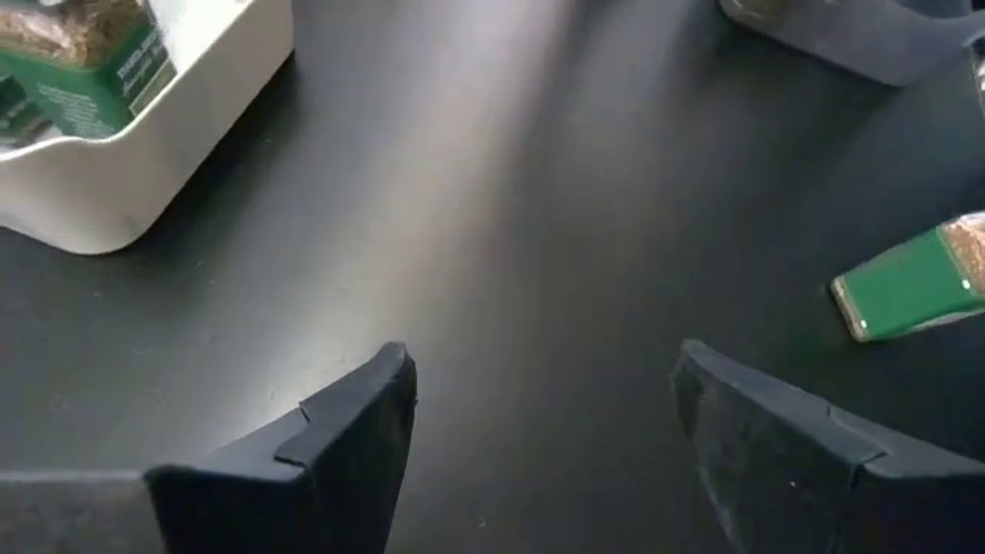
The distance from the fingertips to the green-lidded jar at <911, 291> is 11 in.
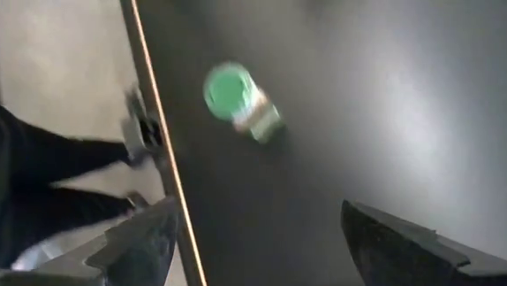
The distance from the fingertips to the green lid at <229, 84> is 6 in.
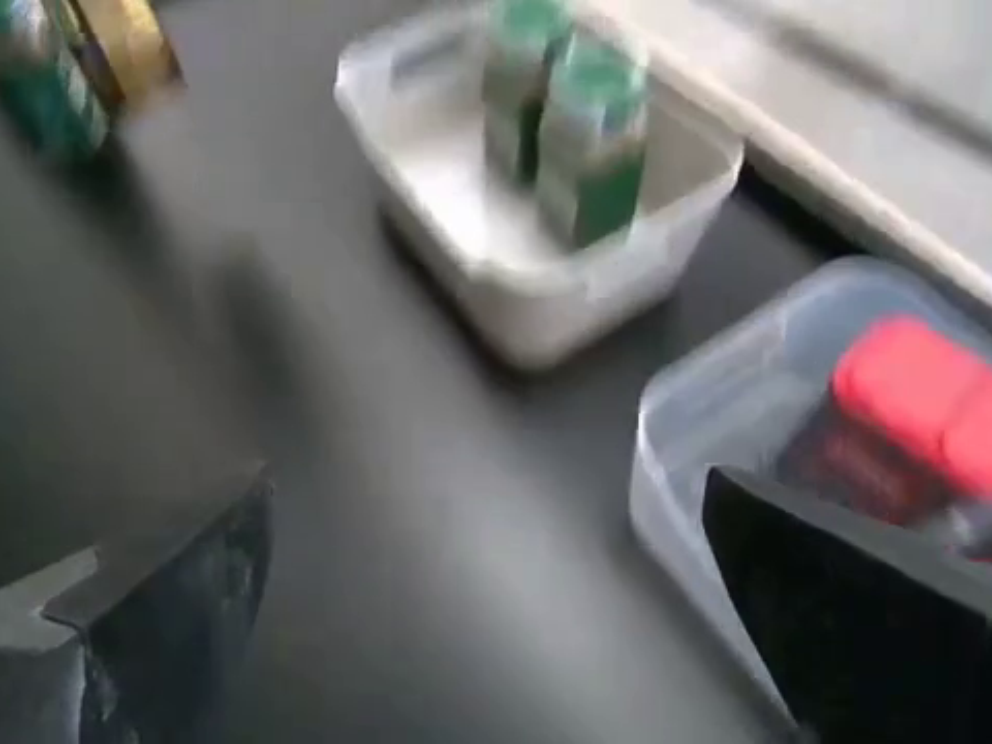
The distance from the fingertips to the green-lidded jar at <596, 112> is 10 in.
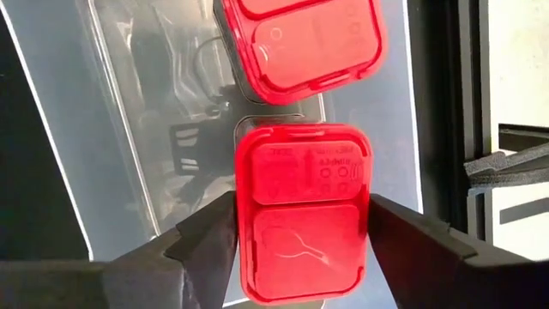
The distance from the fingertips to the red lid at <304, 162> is 1 in.
